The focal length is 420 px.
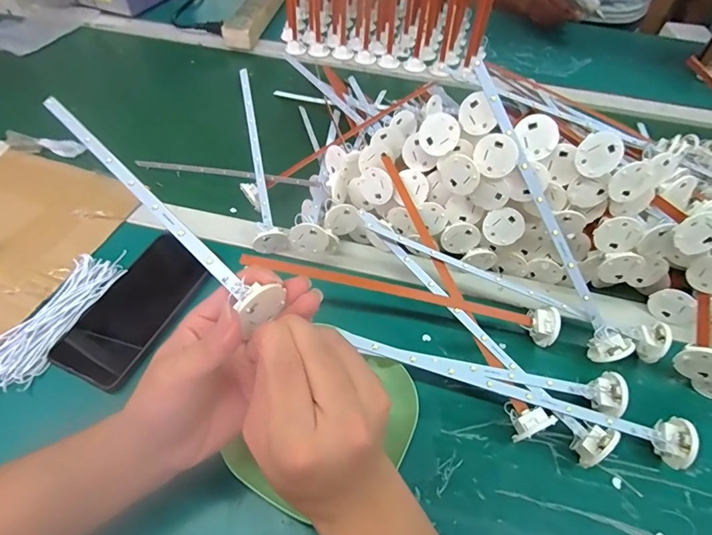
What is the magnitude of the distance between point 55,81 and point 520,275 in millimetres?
784

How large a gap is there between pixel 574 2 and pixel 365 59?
15.66 inches

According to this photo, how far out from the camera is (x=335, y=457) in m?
0.198

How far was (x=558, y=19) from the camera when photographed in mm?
821

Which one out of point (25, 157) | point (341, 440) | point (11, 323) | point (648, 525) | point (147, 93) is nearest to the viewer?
point (341, 440)

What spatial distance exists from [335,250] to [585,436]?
0.940 ft

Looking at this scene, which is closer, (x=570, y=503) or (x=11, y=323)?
(x=570, y=503)

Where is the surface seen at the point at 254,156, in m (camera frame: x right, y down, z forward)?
(-0.121, -0.133, 0.496)

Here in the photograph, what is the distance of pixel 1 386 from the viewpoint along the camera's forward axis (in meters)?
0.354

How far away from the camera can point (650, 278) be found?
426mm

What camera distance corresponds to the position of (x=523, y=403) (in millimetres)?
346

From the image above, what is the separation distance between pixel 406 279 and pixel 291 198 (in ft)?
0.581

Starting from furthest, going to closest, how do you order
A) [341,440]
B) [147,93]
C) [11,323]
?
1. [147,93]
2. [11,323]
3. [341,440]

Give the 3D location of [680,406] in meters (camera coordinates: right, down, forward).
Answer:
(0.289, 0.124, 0.371)

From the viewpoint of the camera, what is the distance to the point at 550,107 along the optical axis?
51.3cm

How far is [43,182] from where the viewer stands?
505 mm

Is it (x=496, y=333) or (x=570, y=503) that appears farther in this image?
(x=496, y=333)

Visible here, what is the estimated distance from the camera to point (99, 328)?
39.4 centimetres

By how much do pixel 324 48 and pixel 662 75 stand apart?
0.611 meters

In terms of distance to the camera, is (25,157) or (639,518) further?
(25,157)

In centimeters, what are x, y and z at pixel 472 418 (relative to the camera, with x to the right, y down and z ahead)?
(10.1, 13.1, 36.2)

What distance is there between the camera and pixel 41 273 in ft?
1.396

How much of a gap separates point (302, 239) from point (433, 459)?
9.13 inches
